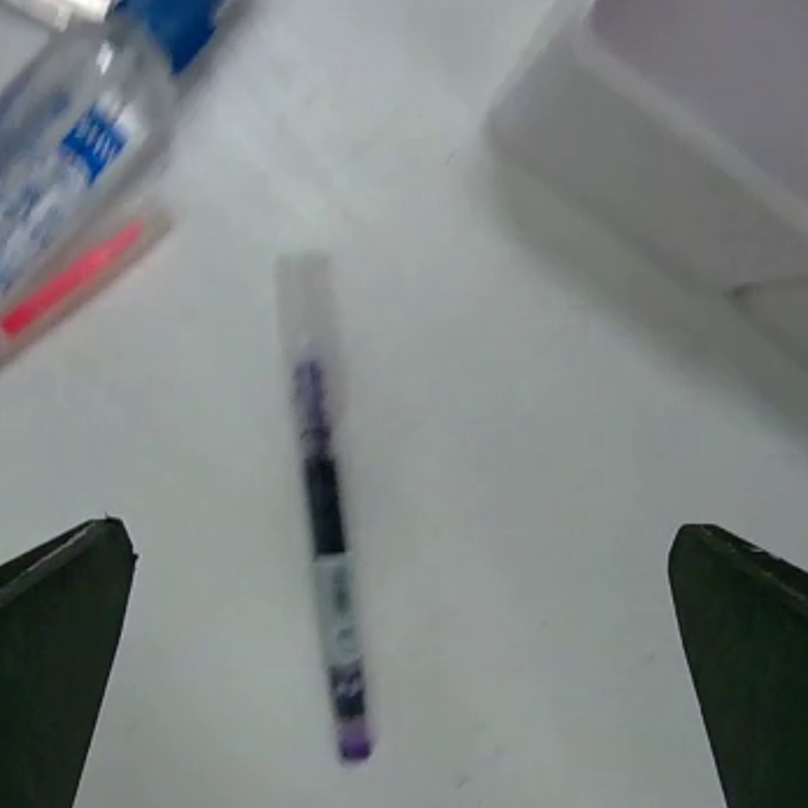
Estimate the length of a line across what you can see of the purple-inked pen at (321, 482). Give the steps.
Real size ~ 14.2 cm
Opposite edges: (301, 254), (346, 760)
Size in pixels = sqrt((346 - 301)**2 + (760 - 254)**2) = 508 px
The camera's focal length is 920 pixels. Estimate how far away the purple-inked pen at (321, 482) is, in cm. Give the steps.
Depth = focal length * real size / size in pixels = 920 * 14.2 / 508 = 25.7 cm
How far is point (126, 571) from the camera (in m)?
0.152
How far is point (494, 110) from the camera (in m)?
0.264
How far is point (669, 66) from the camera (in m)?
0.260
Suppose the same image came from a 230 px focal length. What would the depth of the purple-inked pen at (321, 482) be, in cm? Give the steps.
Depth = focal length * real size / size in pixels = 230 * 14.2 / 508 = 6.4 cm
